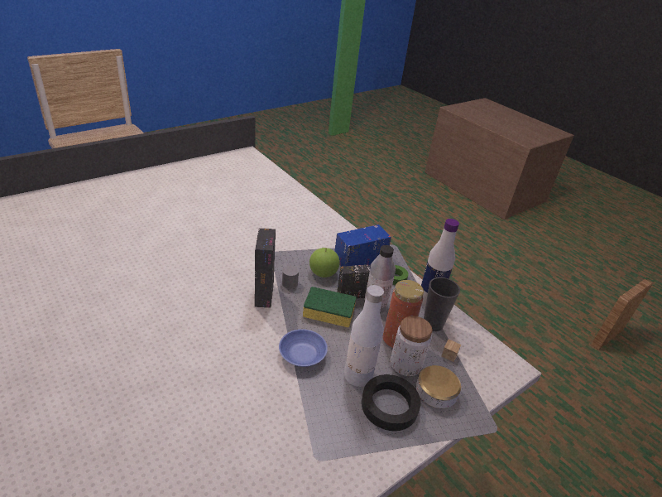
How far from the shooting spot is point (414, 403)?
0.930m

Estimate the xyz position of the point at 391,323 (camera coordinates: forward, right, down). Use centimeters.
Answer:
(103.4, 13.0, 16.0)

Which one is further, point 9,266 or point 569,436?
point 569,436

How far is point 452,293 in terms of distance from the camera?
3.631 ft

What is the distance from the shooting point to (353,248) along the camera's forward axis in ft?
4.070

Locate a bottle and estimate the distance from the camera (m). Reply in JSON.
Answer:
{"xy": [365, 340], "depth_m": 0.901}

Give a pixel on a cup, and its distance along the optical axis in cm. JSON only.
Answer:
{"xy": [439, 303], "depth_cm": 106.8}

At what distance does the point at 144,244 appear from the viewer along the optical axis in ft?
4.204

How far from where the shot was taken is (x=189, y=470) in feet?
2.651

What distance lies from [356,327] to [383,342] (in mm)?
200

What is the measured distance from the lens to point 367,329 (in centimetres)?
89.3

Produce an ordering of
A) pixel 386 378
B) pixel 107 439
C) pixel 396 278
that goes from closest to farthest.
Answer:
pixel 107 439, pixel 386 378, pixel 396 278

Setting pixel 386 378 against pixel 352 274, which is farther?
pixel 352 274

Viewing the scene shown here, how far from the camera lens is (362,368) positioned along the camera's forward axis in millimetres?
946

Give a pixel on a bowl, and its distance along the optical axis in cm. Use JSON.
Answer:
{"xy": [303, 347], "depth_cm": 104.3}

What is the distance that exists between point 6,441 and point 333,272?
0.734m

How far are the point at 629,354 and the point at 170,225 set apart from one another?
6.952 ft

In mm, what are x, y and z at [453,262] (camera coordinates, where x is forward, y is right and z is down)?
(1124, 282, 34)

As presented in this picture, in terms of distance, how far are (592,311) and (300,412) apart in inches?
82.21

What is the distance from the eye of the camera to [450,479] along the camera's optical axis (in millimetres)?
1678
